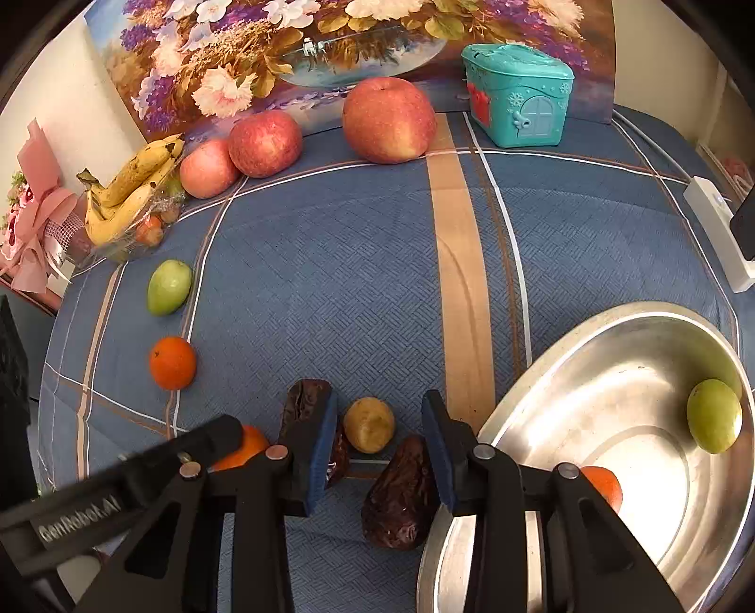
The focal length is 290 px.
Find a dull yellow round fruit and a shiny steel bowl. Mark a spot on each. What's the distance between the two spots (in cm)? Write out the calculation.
Dull yellow round fruit: at (368, 425), depth ≈ 12.6 cm
Shiny steel bowl: at (590, 377), depth ≈ 11.5 cm
Gap in the image plane ≈ 11.3 cm
Depth gap = 12.6 - 11.5 = 1.1 cm
Distance = sqrt(gap in the image plane^2 + depth gap^2) = sqrt(11.3^2 + 1.1^2) = 11.4 cm
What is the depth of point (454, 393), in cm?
13.8
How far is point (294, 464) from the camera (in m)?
0.08
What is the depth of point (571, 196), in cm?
16.0
